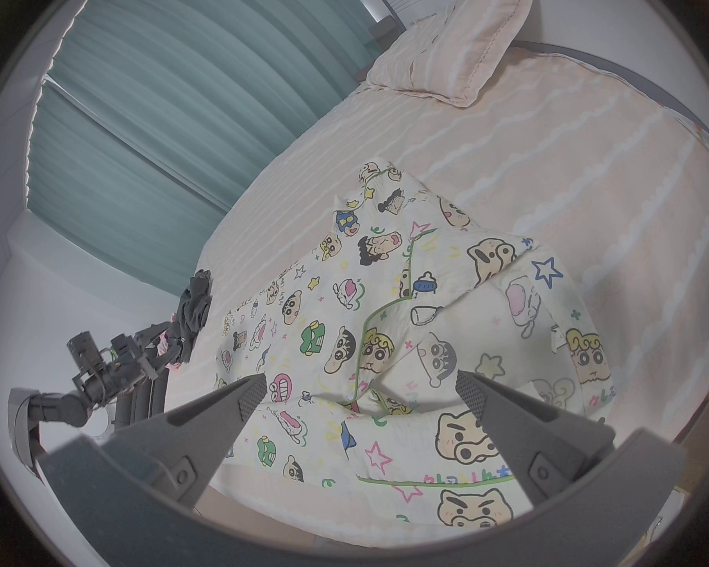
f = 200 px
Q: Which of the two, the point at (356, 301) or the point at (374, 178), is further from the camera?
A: the point at (374, 178)
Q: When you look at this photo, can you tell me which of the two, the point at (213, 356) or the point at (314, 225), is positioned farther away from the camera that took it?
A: the point at (213, 356)
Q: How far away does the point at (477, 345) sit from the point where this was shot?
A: about 14.4 centimeters
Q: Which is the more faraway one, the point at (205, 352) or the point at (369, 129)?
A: the point at (205, 352)
